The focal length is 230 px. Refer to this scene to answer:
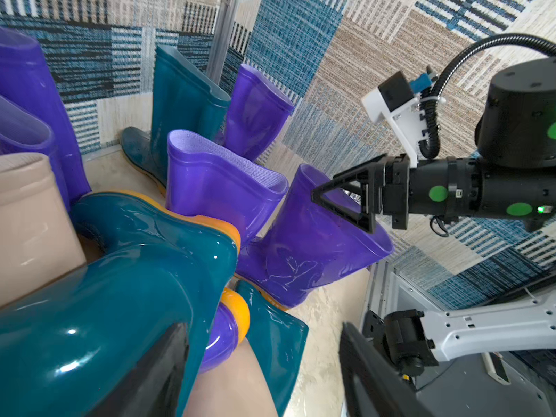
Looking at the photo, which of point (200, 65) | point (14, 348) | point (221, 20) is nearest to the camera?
point (14, 348)

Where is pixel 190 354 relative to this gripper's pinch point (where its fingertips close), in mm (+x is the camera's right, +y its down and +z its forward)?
(-58, 50, 71)

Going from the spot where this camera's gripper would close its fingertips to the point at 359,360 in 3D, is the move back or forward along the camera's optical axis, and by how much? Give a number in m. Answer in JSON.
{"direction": "back", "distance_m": 0.018}

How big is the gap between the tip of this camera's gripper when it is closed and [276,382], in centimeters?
36.1

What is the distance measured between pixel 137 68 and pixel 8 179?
0.513 metres

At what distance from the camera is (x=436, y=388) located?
541 mm

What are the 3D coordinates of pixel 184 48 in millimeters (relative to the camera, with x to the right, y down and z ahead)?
(-254, -408, 608)

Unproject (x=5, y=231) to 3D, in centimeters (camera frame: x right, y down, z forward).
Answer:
(-18.9, 1.5, 15.0)

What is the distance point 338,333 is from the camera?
53.0 centimetres

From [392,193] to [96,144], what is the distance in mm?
657

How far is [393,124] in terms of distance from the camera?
0.258 metres

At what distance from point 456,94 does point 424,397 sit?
602 millimetres

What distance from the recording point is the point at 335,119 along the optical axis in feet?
2.137

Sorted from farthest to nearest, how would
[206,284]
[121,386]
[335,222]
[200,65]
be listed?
1. [200,65]
2. [335,222]
3. [206,284]
4. [121,386]

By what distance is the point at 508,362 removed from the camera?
2.292ft

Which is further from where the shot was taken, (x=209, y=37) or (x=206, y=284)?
(x=209, y=37)

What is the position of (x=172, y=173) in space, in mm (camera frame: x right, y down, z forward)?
(-135, -42, 287)

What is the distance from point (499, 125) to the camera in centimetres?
20.2

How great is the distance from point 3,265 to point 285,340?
398mm

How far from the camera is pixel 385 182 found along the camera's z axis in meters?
0.247

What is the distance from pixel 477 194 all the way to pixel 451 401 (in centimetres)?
53.5

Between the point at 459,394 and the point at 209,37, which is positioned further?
the point at 209,37

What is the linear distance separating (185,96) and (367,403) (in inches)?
18.10

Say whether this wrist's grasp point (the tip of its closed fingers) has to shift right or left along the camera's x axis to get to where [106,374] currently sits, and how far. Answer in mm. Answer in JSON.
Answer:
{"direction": "left", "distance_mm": 100}

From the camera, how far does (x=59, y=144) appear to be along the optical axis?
0.257m

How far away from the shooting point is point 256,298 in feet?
1.506

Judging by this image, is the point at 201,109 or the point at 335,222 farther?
the point at 201,109
